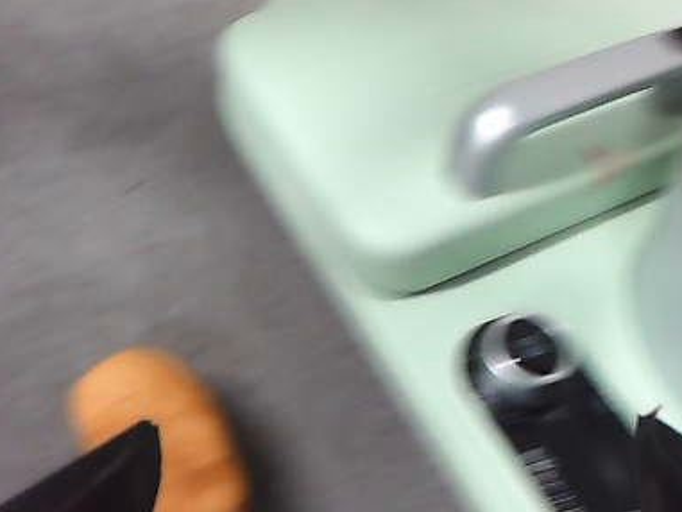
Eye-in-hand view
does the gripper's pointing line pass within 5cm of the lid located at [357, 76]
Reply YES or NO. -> YES
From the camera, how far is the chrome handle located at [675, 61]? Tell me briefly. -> Estimated at 33.5cm.
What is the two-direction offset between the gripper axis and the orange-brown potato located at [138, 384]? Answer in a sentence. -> To line the gripper up with the orange-brown potato located at [138, 384] in its own frame, it should move 10.3cm to the left and 9.2cm down.
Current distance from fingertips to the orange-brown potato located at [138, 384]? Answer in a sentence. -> It measures 22.3cm.
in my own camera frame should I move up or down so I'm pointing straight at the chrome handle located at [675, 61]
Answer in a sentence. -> It has to go up to point at the chrome handle located at [675, 61].
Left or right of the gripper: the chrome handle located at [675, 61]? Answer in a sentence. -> I'd say right.
